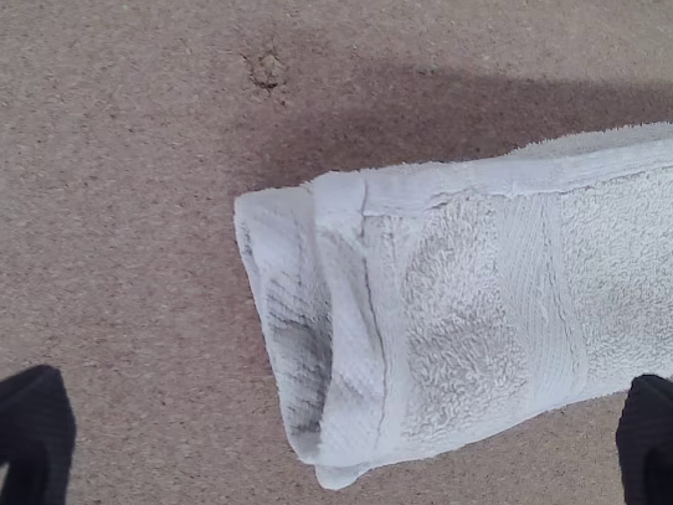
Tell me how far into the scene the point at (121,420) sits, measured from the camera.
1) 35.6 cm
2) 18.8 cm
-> 2
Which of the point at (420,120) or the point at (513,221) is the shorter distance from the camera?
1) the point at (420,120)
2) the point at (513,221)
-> 2
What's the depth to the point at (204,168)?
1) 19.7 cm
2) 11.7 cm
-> 1
